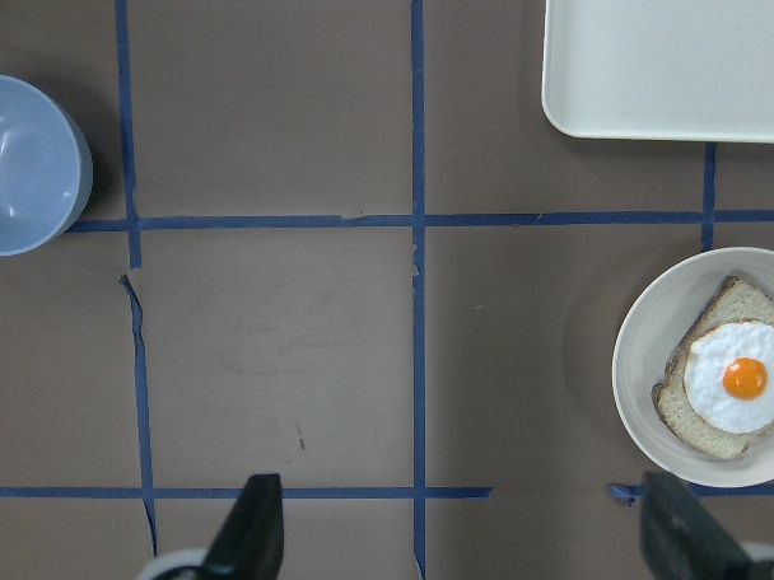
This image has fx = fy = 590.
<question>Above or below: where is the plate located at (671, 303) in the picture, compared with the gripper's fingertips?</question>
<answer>above</answer>
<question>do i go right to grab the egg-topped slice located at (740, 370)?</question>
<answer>yes</answer>
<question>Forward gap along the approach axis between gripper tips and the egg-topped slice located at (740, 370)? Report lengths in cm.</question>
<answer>30.7 cm</answer>
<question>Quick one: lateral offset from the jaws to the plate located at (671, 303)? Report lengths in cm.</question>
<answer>20.2 cm to the right</answer>
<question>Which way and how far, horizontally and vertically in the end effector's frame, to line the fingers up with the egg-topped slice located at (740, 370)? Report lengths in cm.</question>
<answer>24.7 cm to the right / 5.2 cm down</answer>
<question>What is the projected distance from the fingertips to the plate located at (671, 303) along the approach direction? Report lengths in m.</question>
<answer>0.334 m</answer>
